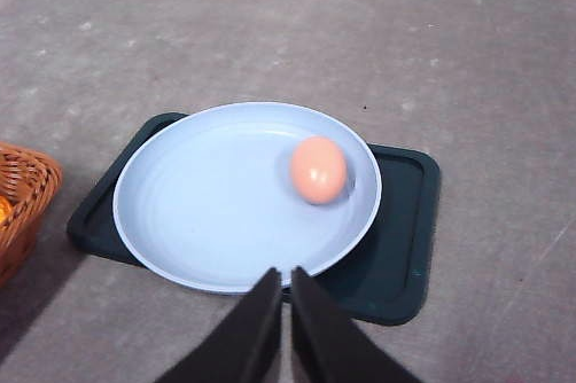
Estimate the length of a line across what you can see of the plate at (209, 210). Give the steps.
True span ≈ 19.4 cm
Opposite edges: (113, 218), (378, 174)
Span in pixels = √((378 - 113)² + (218 - 174)²) = 269 px
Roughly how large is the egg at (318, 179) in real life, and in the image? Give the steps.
True span ≈ 5.1 cm
Opposite edges: (318, 137), (318, 203)
Span in pixels = 203 - 137 = 66 px
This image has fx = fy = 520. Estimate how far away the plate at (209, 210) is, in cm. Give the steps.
Distance from the camera = focal length × true span / span in pixels = 520 × 19.4 / 269 = 37.5 cm
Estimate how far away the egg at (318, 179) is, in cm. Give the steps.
Distance from the camera = focal length × true span / span in pixels = 520 × 5.1 / 66 = 40.2 cm
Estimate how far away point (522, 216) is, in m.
0.393
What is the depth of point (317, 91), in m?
0.525
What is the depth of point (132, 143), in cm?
46.3
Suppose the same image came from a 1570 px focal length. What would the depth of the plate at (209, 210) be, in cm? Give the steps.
Distance from the camera = focal length × true span / span in pixels = 1570 × 19.4 / 269 = 113.2 cm
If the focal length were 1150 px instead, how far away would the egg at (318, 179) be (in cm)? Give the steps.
Distance from the camera = focal length × true span / span in pixels = 1150 × 5.1 / 66 = 88.9 cm
